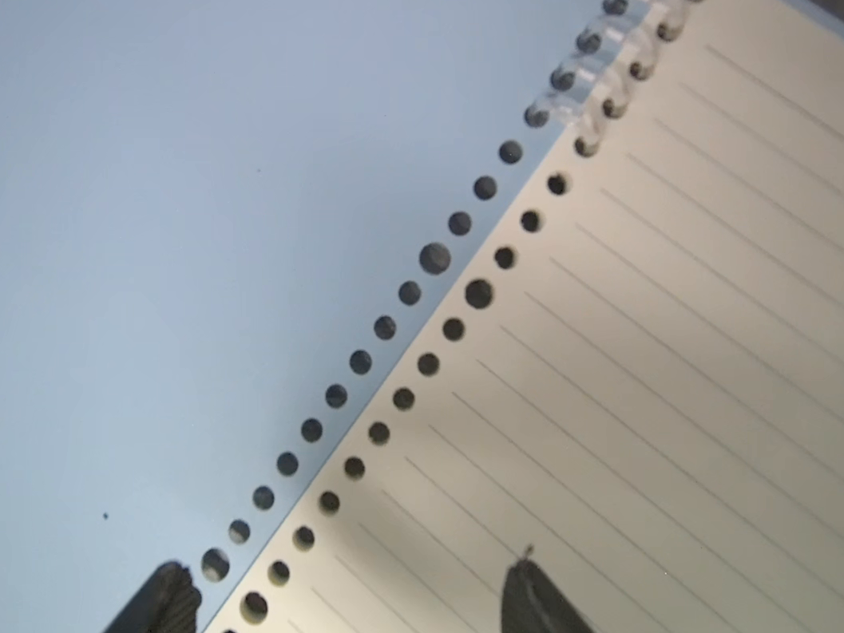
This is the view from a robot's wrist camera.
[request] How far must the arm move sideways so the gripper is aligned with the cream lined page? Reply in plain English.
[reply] The left/right displacement of the cream lined page relative to the tool tip is 9.1 cm right.
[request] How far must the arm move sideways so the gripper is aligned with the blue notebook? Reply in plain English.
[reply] The left/right displacement of the blue notebook relative to the tool tip is 1.4 cm left.
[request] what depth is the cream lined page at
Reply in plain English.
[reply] From the look of it, the cream lined page is 11.3 cm from the camera.
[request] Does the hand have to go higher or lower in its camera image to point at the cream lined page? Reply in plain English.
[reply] To point right at the cream lined page, the image-frame shift for the gripper is up.
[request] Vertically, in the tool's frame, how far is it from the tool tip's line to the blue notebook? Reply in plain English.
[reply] Measured in the wrist cam image, the blue notebook's vertical distance from the end effector's aim line is 5.9 cm up.
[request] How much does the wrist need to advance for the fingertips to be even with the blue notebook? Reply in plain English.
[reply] The gripper's remaining advance to be level with the blue notebook is 7.6 cm.
